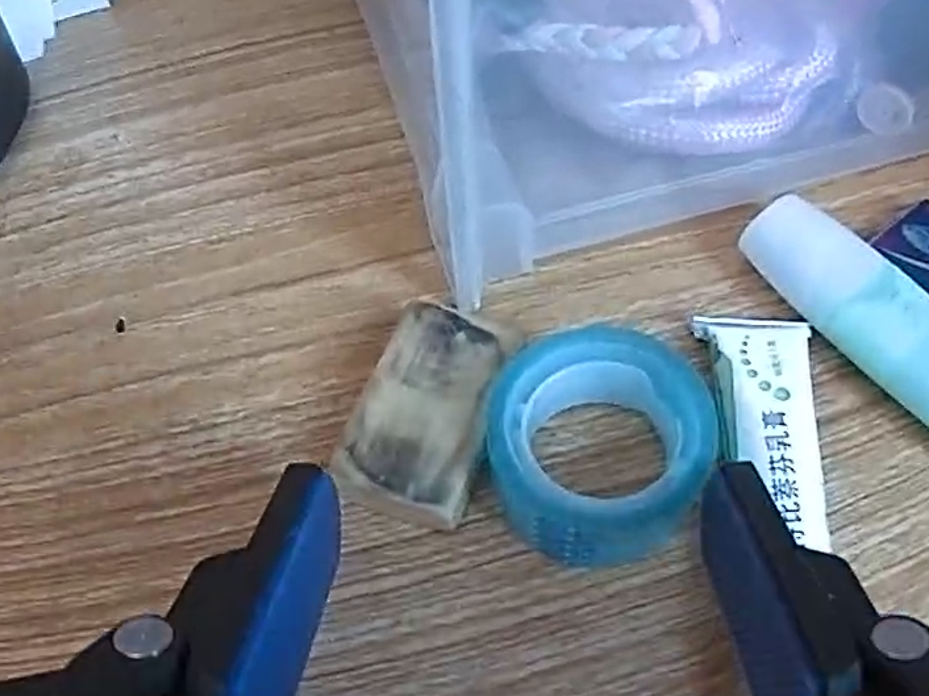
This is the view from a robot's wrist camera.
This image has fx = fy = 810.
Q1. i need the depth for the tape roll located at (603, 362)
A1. 14.2 centimeters

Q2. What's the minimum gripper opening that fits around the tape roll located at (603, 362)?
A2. 3.8 centimeters

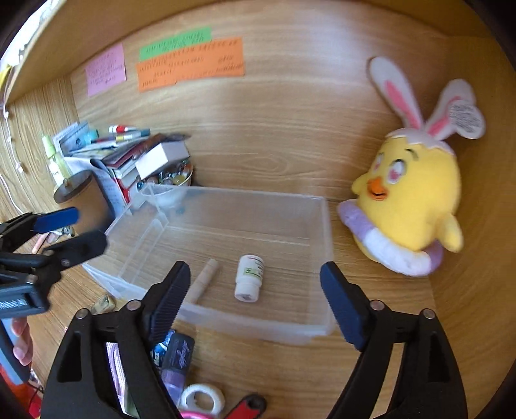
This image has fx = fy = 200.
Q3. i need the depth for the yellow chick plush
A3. 16.6 centimeters

